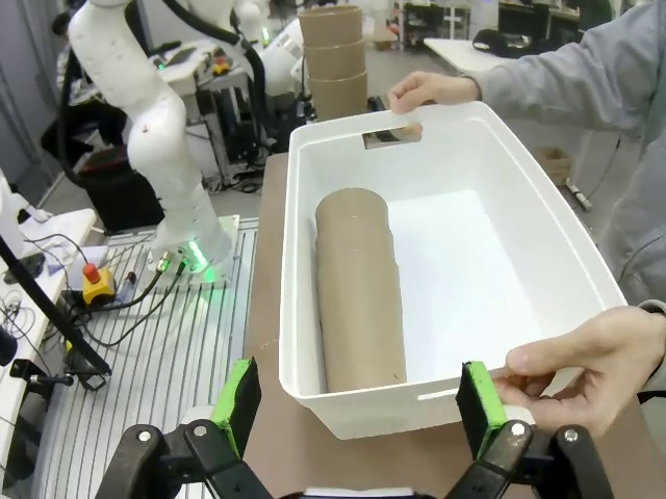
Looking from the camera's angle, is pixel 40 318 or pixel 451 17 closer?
pixel 40 318

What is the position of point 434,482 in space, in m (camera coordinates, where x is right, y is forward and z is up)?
(0.125, 0.396, -0.274)

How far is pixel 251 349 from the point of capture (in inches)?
22.03

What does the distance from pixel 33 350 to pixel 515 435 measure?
89.5 cm

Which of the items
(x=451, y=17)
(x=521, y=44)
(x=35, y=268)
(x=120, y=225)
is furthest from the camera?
(x=451, y=17)

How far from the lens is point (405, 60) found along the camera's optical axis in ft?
13.19

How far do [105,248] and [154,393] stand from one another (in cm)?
51.9

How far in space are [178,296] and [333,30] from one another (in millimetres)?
666

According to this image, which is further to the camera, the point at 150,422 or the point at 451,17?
the point at 451,17

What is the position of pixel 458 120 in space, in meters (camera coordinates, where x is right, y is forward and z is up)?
(0.158, 0.437, 0.175)

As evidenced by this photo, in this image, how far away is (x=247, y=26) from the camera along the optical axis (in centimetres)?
185.4

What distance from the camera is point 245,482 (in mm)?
74

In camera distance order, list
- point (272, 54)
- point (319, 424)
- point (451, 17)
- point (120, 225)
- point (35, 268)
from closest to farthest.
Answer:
1. point (319, 424)
2. point (272, 54)
3. point (35, 268)
4. point (120, 225)
5. point (451, 17)

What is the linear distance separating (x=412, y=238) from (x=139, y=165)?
49.9cm

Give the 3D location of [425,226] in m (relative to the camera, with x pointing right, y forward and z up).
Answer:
(0.117, 0.469, 0.042)

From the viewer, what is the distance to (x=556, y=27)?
343.4 centimetres

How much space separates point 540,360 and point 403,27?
193.86 inches

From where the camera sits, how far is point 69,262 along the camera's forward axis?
81.0 cm

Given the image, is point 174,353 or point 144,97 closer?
point 144,97

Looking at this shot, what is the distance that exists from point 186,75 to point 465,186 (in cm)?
214.7

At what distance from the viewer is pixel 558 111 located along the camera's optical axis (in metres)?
0.43

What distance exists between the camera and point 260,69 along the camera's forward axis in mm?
669

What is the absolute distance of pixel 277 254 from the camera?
70.4 cm
